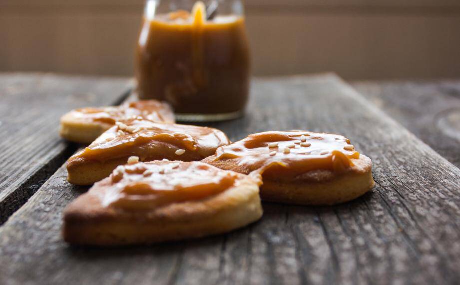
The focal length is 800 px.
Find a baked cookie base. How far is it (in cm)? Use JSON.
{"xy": [161, 218], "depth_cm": 28.3}
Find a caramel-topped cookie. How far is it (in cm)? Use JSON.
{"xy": [162, 204], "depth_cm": 28.8}
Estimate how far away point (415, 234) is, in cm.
29.2
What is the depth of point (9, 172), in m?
0.360
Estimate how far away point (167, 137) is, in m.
0.350
